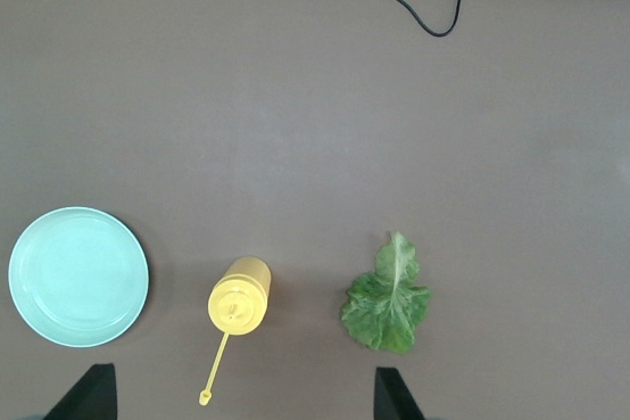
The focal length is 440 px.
Query: The yellow squeeze bottle seen at [239, 296]: still ahead of the fingertips after they advance 20 centimetres in the direction they face? Return a boolean.
Result: True
Query: how much to nudge the hand left or right for the yellow squeeze bottle seen at [239, 296]
Result: Left by 2.8 centimetres.
